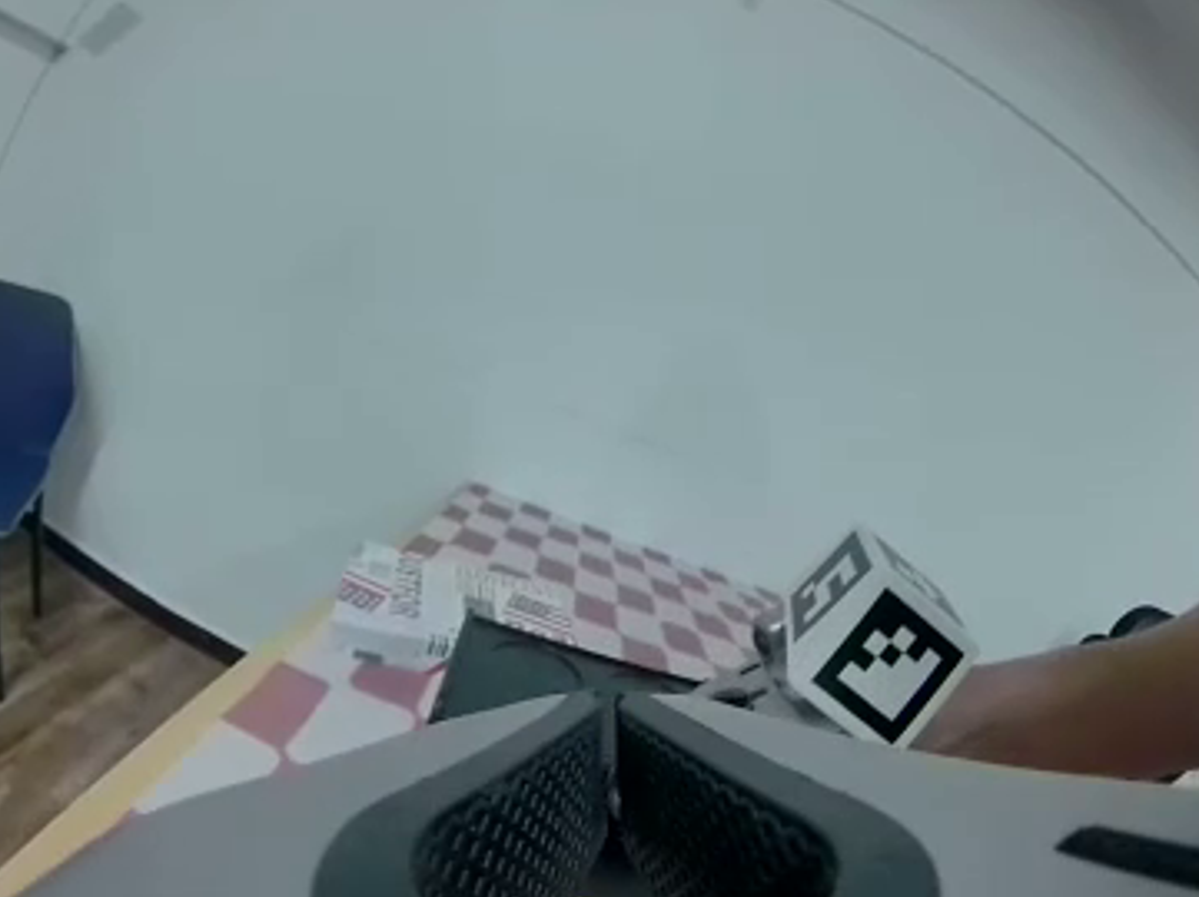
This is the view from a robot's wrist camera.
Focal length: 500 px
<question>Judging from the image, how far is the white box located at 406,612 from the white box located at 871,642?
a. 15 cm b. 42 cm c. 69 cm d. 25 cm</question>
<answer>b. 42 cm</answer>
